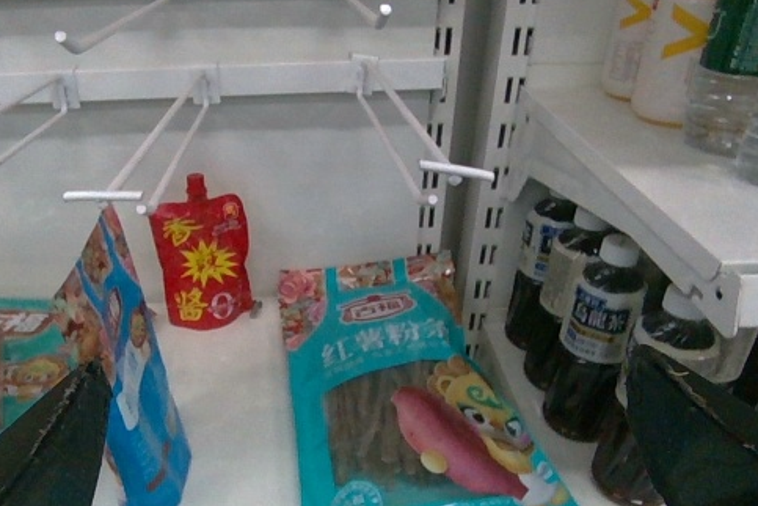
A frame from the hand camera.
What forward distance along the tool axis separates the fingertips from the teal packet near column 427, row 483? I need it in cm. Answer in JSON. Answer: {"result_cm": 23.1}
Which way is the teal packet near column 427, row 483, left or right of the gripper jaws? Answer in JSON. Answer: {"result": "right"}
